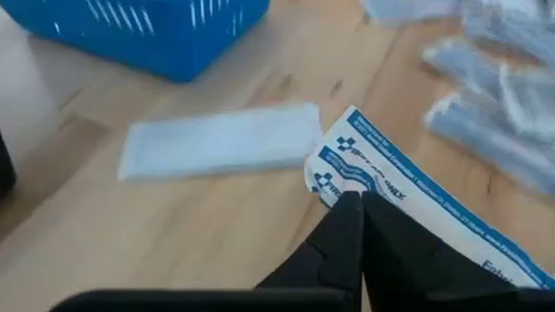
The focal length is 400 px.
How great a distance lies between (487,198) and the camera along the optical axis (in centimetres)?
15.7

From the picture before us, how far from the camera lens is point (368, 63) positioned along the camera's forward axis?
0.224 metres

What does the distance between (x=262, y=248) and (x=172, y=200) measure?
1.77 inches

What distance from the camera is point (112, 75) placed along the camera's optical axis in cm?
22.8

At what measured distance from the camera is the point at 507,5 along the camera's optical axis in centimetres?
25.8

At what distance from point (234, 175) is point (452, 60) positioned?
14.3 cm

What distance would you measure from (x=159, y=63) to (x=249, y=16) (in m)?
0.066

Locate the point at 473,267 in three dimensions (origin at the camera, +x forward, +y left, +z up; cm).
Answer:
(6.3, -3.3, -1.9)

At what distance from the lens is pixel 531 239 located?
144 mm

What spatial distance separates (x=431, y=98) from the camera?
200mm

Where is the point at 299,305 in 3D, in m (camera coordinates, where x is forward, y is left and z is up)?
(0.035, -0.002, -0.013)

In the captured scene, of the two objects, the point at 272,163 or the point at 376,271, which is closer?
the point at 376,271

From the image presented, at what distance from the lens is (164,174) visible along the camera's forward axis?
0.179 m

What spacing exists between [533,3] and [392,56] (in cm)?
12.9

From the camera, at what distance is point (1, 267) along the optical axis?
0.154 m

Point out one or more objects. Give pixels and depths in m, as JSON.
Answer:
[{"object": "flat pale packet", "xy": [219, 140], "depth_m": 0.190}]

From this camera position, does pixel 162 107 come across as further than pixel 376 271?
Yes

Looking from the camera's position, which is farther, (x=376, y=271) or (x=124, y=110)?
(x=124, y=110)
